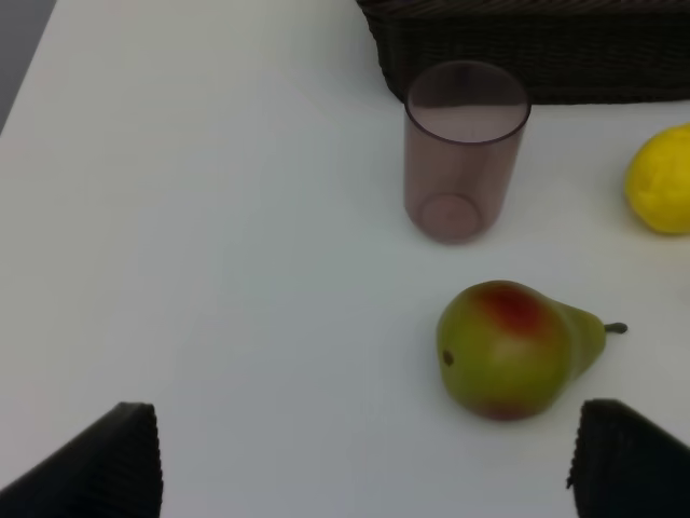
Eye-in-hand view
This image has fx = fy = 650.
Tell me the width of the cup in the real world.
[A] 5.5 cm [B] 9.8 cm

[A]

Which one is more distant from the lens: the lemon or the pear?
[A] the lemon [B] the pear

[A]

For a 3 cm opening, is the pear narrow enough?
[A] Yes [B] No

[B]

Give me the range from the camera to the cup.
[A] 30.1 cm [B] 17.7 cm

[A]

